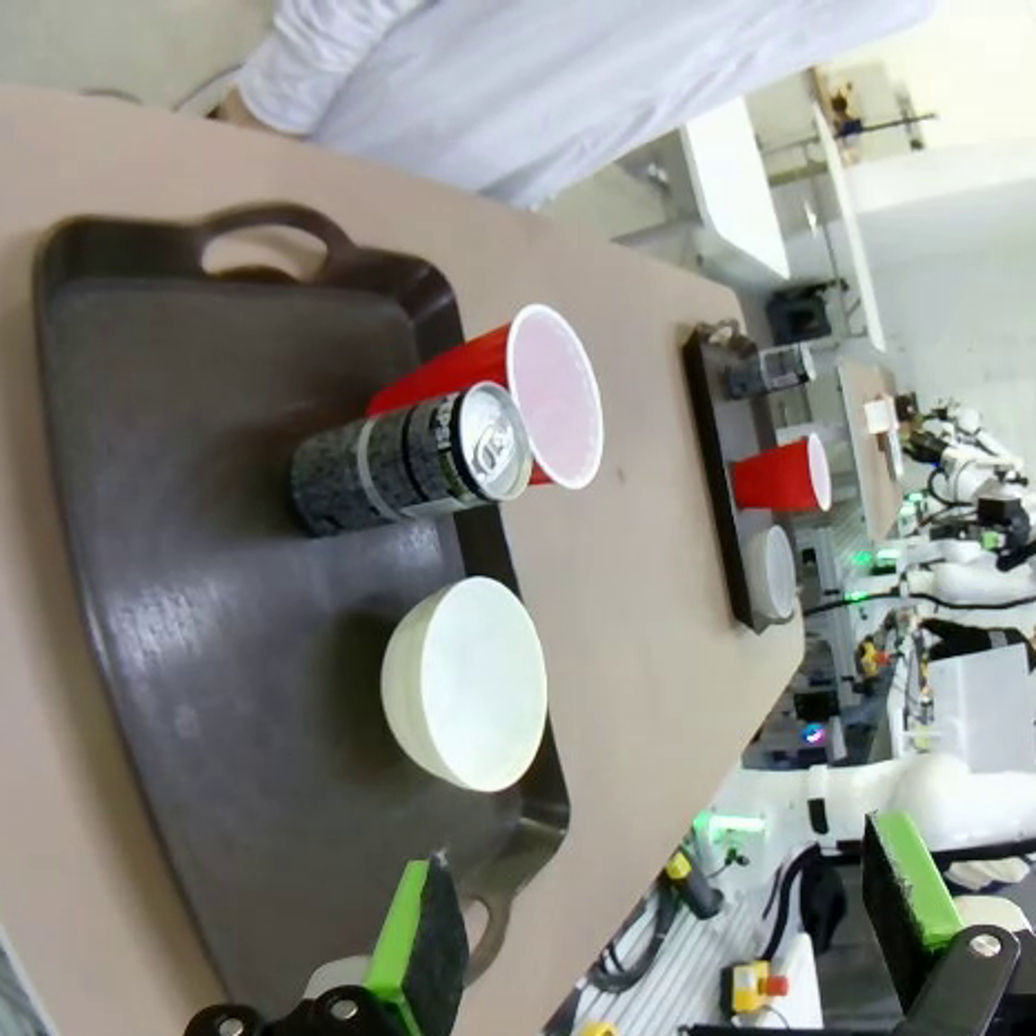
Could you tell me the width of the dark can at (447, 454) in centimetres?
4.8 cm.
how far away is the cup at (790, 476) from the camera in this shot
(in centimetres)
95.1 cm.
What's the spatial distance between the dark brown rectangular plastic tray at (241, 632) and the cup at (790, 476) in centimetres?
72.5 cm.
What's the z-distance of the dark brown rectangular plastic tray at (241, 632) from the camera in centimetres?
35.3 cm.
